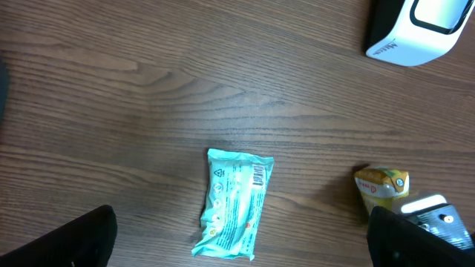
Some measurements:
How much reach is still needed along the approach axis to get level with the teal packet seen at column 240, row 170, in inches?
Around 6.6 inches.

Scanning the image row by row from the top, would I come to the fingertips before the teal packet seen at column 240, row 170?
No.

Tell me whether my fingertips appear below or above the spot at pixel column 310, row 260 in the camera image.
Above.

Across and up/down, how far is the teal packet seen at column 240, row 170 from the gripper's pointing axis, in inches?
0.1 inches to the right, then 3.6 inches down.

